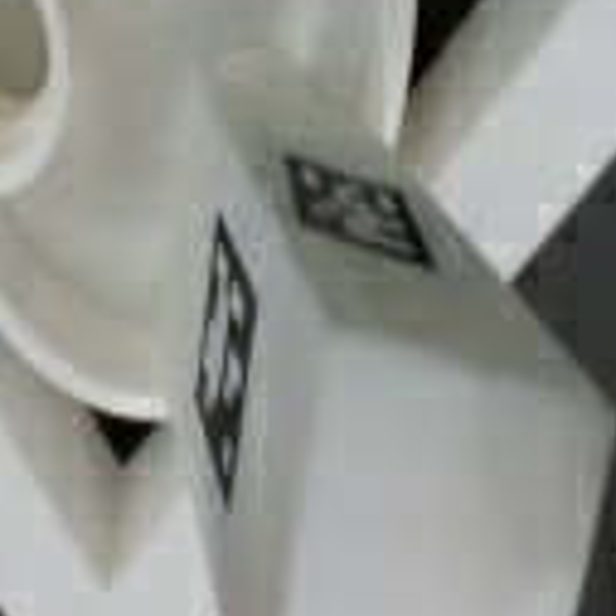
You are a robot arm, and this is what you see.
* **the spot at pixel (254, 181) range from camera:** 10.7 centimeters
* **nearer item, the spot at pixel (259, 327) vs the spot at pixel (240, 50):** the spot at pixel (259, 327)
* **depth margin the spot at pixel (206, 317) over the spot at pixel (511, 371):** 3.3 centimeters
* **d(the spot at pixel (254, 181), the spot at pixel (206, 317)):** 2.2 centimeters
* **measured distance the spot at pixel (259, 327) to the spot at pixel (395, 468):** 2.3 centimeters
